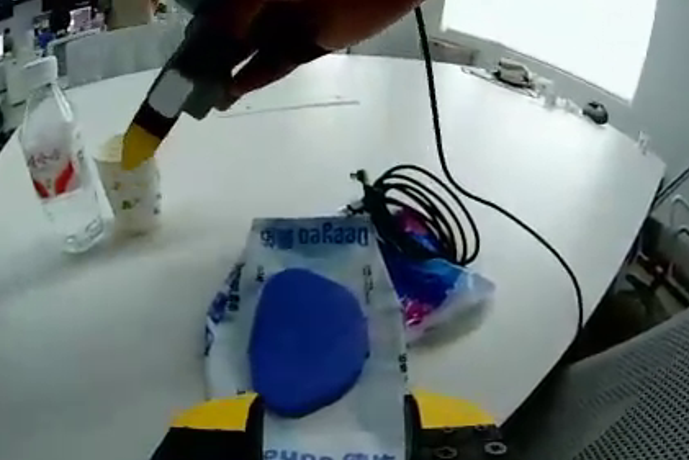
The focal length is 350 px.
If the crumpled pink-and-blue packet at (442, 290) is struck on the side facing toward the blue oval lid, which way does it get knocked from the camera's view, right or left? right
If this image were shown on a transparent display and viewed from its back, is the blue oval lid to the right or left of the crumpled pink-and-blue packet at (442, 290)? right
